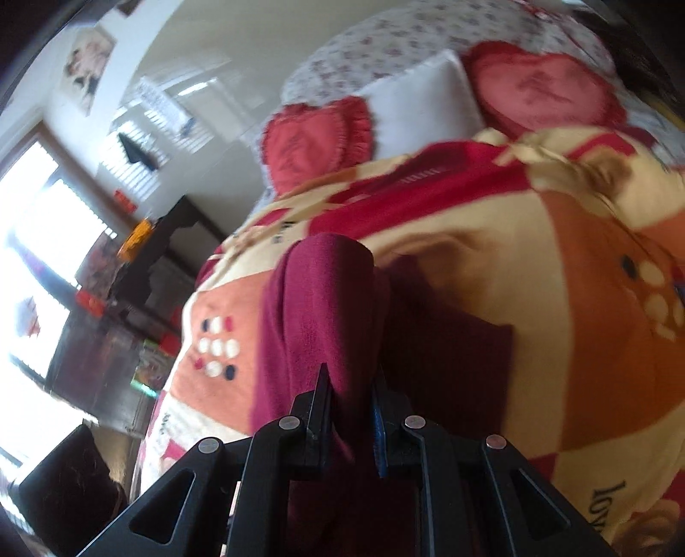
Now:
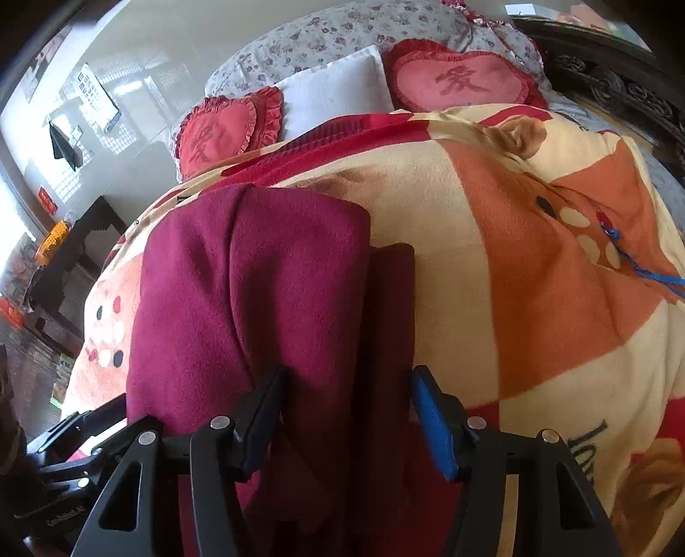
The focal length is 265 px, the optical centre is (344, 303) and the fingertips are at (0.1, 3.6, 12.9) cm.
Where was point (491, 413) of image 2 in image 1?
[550, 462]
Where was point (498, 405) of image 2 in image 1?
[556, 456]
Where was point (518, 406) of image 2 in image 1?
[570, 459]
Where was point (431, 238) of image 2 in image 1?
[532, 318]
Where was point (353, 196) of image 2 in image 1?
[468, 267]
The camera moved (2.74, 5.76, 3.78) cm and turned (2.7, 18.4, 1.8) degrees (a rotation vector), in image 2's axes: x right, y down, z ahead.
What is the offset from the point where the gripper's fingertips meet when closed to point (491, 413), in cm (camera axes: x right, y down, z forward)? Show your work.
Same point in image 1: (550, 462)
Lens distortion: too large to triangulate
Estimated depth ≈ 11.9 cm
Right of the camera ≈ 8.0 cm
Down from the camera ≈ 6.0 cm
From the fingertips = (right, down, depth) - fingertips = (8.0, 6.0, 11.9) - (0.1, 3.6, 12.9) = (7.9, 2.4, -1.0) cm
If I closed now, would that point be between the fingertips? no
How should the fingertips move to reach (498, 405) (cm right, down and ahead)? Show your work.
Same point in image 1: (556, 456)
Lens distortion: too large to triangulate
Estimated depth ≈ 11.9 cm
Right of the camera ≈ 8.4 cm
Down from the camera ≈ 5.6 cm
From the fingertips = (right, down, depth) - fingertips = (8.4, 5.6, 11.9) - (0.1, 3.6, 12.9) = (8.3, 2.0, -1.0) cm
If I closed now, would that point be between the fingertips? no
